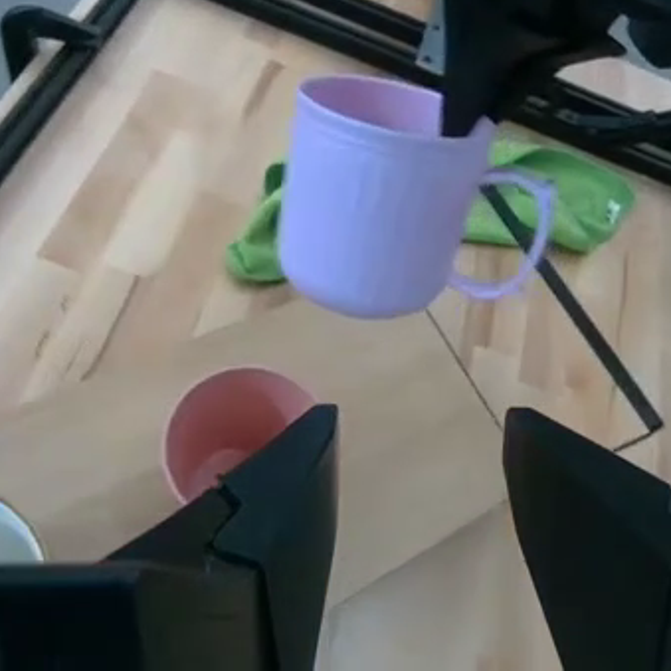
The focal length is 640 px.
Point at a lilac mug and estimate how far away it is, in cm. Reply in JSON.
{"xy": [371, 196], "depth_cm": 25.3}
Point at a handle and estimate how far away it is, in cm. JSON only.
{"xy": [509, 238], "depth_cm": 60.5}
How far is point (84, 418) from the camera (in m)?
0.399
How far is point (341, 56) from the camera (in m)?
0.674
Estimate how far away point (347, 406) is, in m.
0.448
